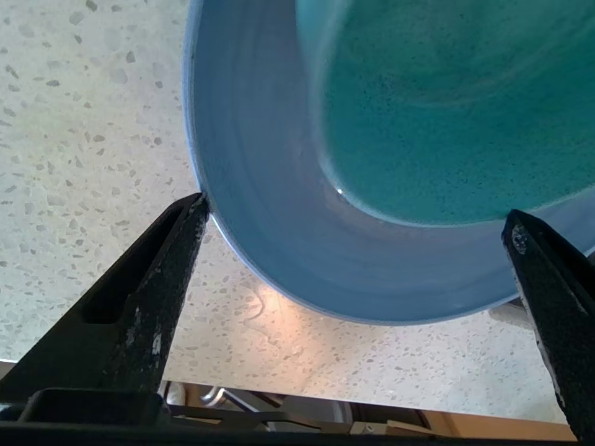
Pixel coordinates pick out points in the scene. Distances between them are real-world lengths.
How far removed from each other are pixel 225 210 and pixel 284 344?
11.5 centimetres

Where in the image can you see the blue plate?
(267, 185)

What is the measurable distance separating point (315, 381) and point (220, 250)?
0.123m

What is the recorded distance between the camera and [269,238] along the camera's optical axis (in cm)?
16.4

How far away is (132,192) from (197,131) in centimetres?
4.9

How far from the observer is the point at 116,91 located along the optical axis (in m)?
0.139

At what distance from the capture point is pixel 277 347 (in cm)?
23.1

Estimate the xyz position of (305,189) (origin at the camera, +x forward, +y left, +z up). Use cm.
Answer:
(17.0, -0.4, 1.4)

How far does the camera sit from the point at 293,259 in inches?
6.79

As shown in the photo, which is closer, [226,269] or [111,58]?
[111,58]

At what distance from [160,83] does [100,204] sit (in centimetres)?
5.4

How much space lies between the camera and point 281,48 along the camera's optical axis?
0.139 m

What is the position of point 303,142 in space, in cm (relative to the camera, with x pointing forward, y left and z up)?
(15.9, -0.3, 3.1)

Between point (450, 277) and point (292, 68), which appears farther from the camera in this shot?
point (450, 277)

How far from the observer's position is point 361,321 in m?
0.186

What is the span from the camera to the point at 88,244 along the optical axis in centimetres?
16.9

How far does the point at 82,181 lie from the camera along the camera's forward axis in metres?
0.154
